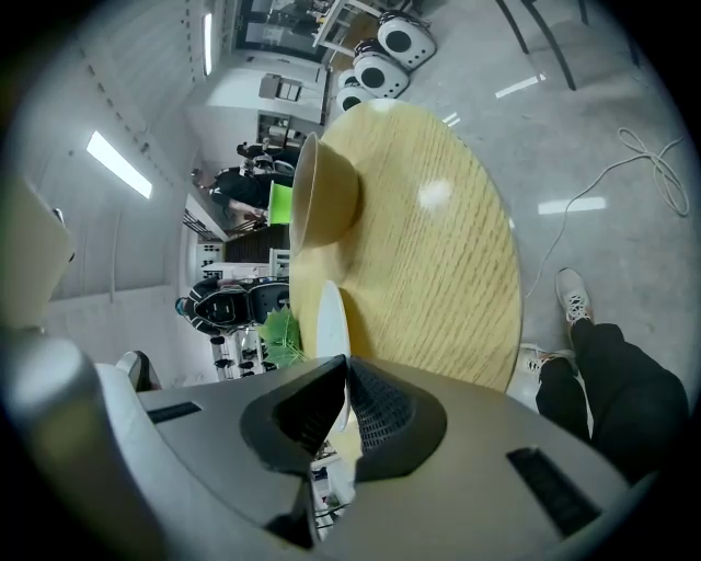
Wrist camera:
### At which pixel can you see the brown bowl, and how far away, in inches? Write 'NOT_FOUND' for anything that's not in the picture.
<330, 203>, 4.4 inches

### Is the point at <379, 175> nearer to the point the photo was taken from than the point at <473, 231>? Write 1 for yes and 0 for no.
0

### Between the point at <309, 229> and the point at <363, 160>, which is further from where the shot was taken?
the point at <363, 160>

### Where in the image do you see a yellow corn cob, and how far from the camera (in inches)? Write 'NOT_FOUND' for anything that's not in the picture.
NOT_FOUND

